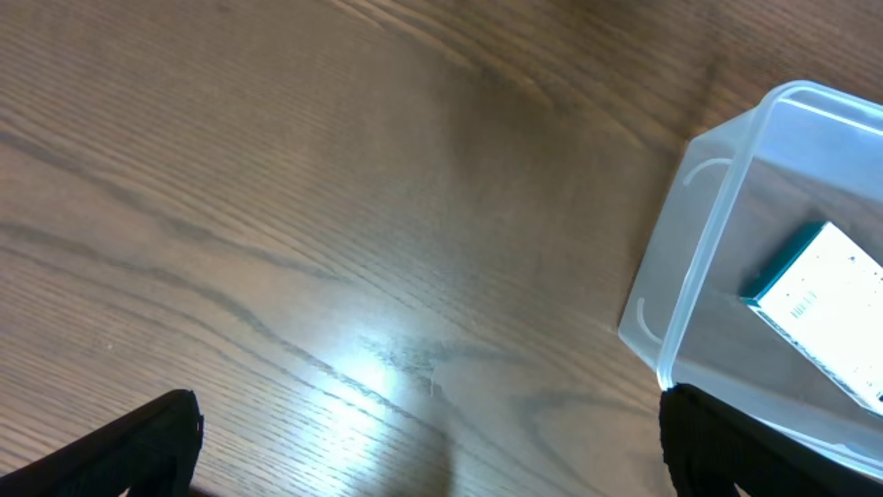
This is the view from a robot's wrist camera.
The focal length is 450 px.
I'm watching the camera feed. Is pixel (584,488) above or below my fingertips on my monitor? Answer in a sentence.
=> In the camera image, pixel (584,488) is below the fingertips.
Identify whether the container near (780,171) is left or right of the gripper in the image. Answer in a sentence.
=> I'd say right.
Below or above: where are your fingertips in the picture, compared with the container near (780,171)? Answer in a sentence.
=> The fingertips appear below the container near (780,171) in the picture.
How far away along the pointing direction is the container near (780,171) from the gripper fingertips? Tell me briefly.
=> Approximately 0.251 m.
